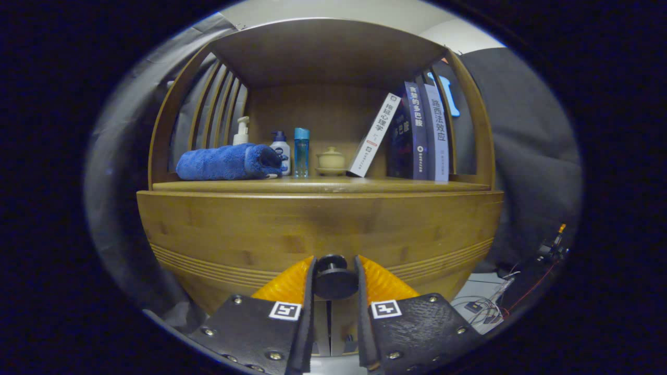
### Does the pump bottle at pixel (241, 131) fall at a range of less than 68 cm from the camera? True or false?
true

